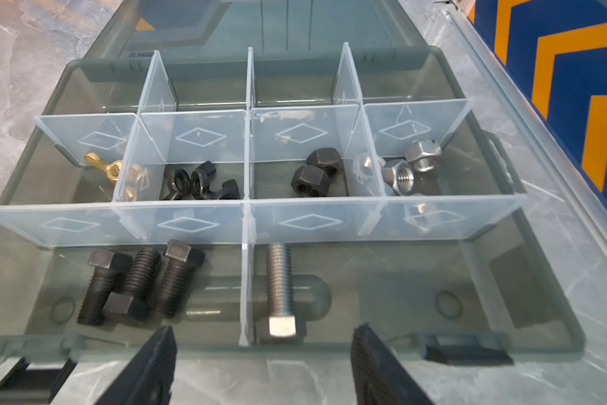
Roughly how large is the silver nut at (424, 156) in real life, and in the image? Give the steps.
Physical size ≈ 2.3 cm
Endpoints: (417, 141), (431, 169)
Size in the image = √((431 − 417)² + (169 − 141)²) = 31 px
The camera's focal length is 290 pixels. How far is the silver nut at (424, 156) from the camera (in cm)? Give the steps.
Distance = focal length × physical size ÷ size in the image = 290 × 2.3 ÷ 31 = 21.5 cm
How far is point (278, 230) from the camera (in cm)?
17.9
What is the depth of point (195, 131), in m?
0.202
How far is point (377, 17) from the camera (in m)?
0.326
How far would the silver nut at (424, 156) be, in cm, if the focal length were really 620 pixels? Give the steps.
Distance = focal length × physical size ÷ size in the image = 620 × 2.3 ÷ 31 = 46.0 cm
